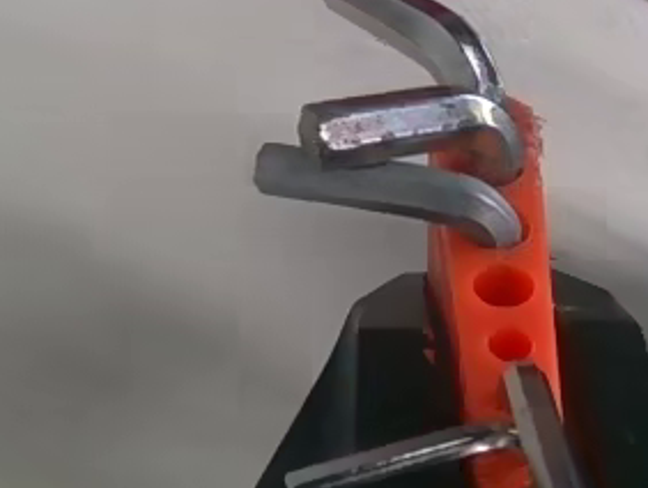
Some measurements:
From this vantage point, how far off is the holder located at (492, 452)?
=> 0.063 m
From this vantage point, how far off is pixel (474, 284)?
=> 0.071 m
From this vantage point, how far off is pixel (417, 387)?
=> 0.072 m
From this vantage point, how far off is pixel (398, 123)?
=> 0.067 m
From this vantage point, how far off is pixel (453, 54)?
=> 0.072 m
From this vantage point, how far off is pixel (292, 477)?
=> 0.063 m
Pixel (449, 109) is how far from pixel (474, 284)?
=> 0.014 m
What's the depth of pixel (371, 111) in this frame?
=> 0.067 m
